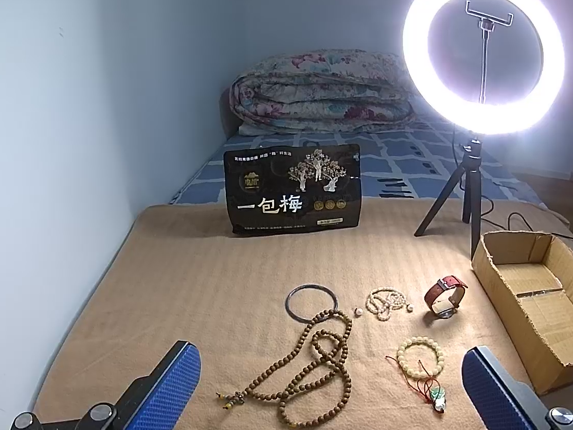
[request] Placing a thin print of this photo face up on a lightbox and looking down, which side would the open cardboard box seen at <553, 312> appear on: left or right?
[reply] Right.
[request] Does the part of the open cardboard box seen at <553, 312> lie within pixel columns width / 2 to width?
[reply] Yes.
